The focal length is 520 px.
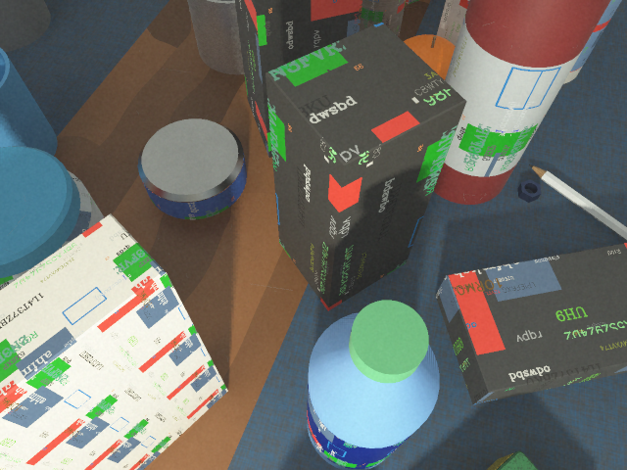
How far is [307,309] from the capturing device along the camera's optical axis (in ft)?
1.294

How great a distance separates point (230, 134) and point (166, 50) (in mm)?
165

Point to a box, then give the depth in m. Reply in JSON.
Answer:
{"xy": [357, 157], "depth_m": 0.240}

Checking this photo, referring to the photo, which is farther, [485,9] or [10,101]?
[10,101]

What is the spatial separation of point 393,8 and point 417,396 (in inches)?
15.01

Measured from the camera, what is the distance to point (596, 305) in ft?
1.181

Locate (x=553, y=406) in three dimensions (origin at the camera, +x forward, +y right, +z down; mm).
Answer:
(362, 165, 119)

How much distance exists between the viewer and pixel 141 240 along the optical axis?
42.1 cm

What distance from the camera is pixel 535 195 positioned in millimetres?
440

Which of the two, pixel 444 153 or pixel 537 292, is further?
pixel 537 292

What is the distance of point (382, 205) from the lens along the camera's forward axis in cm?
29.8

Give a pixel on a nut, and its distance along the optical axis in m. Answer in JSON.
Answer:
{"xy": [531, 187], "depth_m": 0.450}

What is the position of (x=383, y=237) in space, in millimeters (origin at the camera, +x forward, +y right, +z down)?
(340, 45, 2)

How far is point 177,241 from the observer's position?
1.382 feet

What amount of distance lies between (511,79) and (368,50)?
0.348 feet

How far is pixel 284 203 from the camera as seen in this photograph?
13.88 inches

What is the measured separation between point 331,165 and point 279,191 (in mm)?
103

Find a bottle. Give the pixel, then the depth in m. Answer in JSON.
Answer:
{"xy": [369, 388], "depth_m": 0.216}

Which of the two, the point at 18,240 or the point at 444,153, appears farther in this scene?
the point at 444,153

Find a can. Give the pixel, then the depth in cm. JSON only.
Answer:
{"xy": [193, 168], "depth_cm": 41.4}

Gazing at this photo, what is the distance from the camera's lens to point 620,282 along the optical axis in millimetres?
369
